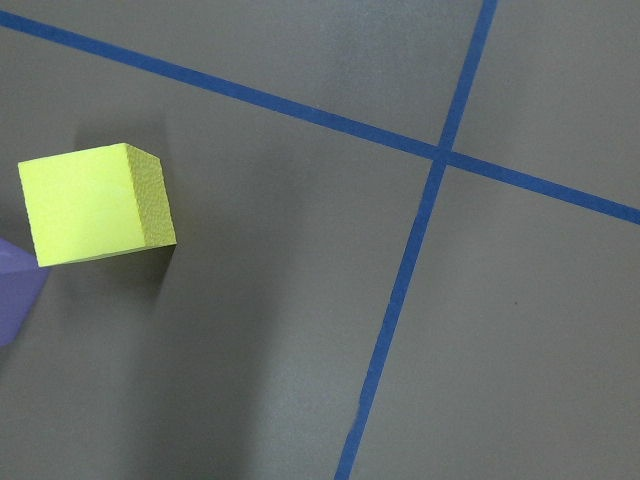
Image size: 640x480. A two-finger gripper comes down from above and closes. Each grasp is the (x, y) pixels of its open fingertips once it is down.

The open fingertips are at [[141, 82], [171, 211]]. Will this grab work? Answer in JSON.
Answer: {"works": false, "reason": "finger_hits_object"}

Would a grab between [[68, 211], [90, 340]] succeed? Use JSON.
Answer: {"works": false, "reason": "finger_hits_object"}

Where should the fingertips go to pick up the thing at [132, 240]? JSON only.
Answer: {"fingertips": [[92, 136], [115, 279]]}

